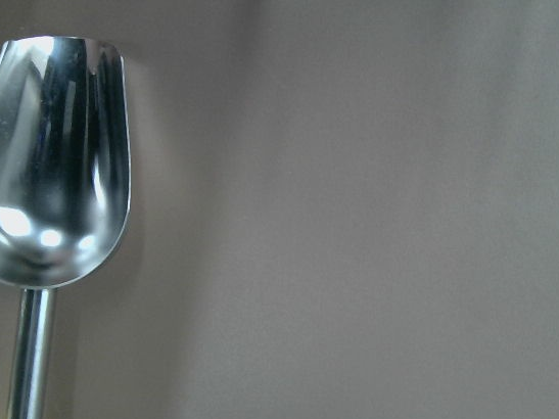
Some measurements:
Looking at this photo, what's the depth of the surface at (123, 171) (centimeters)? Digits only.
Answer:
26.9
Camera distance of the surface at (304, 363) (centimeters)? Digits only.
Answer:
30.5
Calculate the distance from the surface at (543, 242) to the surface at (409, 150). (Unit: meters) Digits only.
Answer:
0.101
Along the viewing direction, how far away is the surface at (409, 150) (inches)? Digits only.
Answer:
11.4
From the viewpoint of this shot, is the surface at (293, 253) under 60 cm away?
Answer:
Yes
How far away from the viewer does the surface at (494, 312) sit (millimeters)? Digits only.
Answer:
298
